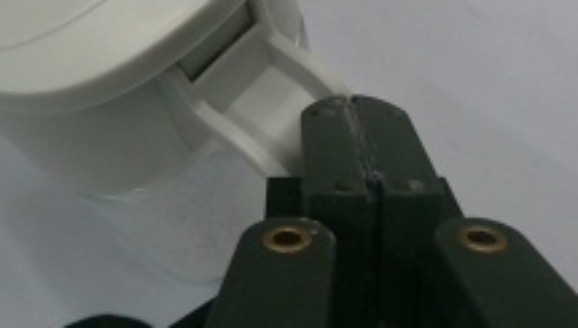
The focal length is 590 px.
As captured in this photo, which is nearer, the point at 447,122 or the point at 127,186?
the point at 127,186

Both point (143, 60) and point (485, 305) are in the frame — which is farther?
point (143, 60)

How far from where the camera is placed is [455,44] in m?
0.205

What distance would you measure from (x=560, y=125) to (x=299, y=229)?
13.7cm

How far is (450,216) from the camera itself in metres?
0.084

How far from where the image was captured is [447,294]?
0.229 feet

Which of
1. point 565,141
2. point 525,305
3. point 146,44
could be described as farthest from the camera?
point 565,141

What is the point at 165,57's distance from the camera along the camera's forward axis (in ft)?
0.322

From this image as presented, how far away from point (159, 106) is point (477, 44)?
14.5cm

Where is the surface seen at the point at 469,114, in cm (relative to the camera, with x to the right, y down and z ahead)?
(6.0, -1.7, 19.1)

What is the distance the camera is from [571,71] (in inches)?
7.49

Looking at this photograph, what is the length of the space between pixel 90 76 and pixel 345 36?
0.139 metres

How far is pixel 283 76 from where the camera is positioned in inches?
4.21

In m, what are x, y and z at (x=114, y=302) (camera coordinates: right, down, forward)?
(-0.054, 0.043, 0.186)

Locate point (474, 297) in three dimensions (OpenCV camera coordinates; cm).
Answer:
(2.0, 1.4, 6.4)

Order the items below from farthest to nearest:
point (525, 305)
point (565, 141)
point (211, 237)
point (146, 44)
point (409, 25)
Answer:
point (409, 25)
point (565, 141)
point (211, 237)
point (146, 44)
point (525, 305)

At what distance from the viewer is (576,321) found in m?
0.060

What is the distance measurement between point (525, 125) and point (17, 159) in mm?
182

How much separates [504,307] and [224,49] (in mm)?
59

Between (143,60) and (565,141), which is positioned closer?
(143,60)

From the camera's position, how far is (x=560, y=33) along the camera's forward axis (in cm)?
19.8

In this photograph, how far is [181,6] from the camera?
0.316 ft

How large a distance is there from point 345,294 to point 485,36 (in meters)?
0.151
